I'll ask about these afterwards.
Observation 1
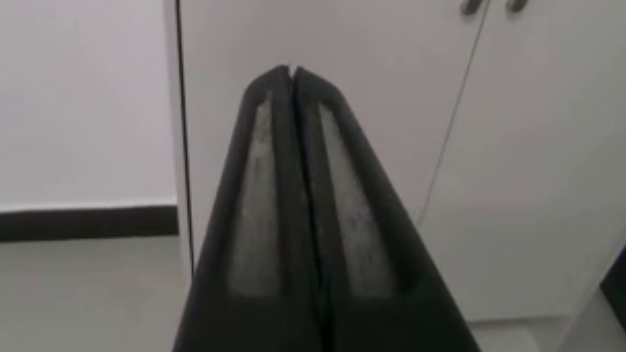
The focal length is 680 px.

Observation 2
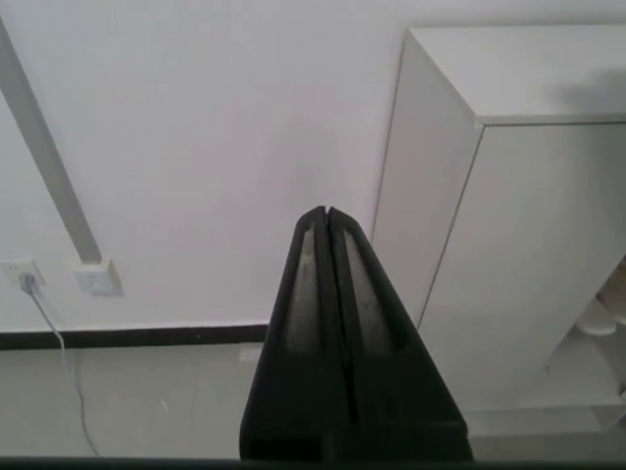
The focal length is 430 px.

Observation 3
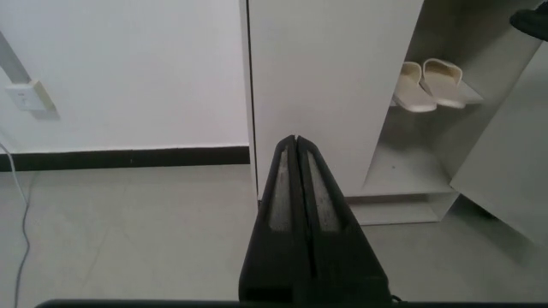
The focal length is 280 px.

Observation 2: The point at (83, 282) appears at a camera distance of eighty-seven centimetres.
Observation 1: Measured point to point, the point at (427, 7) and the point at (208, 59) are seventeen centimetres apart.
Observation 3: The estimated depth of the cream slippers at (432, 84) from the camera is sixty centimetres.
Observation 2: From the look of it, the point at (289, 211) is eighty-one centimetres from the camera.
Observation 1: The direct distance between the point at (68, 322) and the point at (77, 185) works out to twenty centimetres.
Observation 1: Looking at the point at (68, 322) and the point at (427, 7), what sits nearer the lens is the point at (427, 7).
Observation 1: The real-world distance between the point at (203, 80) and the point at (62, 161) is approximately fifty-one centimetres.
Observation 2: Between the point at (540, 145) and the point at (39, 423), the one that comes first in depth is the point at (540, 145).
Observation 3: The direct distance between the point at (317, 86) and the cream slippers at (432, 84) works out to thirty centimetres.
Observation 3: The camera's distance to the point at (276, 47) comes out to forty-two centimetres.
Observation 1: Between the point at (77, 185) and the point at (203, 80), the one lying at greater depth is the point at (77, 185).
